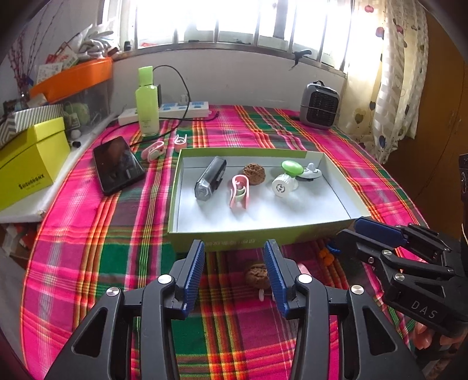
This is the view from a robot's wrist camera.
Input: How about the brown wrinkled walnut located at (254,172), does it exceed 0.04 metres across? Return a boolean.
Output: False
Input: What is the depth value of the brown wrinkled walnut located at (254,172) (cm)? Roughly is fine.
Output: 24 centimetres
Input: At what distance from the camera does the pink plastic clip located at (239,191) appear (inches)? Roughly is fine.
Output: 9 inches
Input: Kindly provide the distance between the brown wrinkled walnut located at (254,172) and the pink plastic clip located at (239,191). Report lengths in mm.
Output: 35 millimetres
